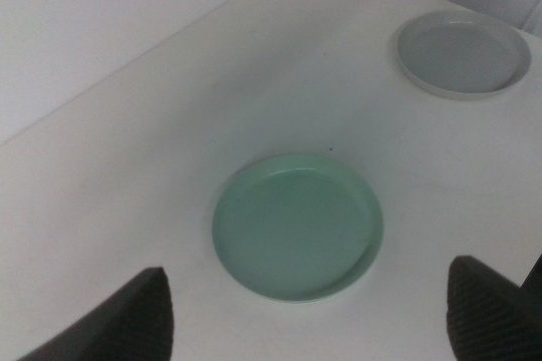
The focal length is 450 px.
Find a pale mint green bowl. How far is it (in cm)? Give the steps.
Pixel: (298, 228)
Endpoints: (212, 228), (382, 228)
Span in pixels = 382 - 212 = 170 px
Real span ≈ 18.9 cm
Depth = focal length × real span / span in pixels = 450 × 18.9 / 170 = 50.0 cm
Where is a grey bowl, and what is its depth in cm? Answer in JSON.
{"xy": [464, 54], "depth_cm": 67.5}
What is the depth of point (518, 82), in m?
0.620
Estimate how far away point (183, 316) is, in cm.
46.6
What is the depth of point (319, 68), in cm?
69.7
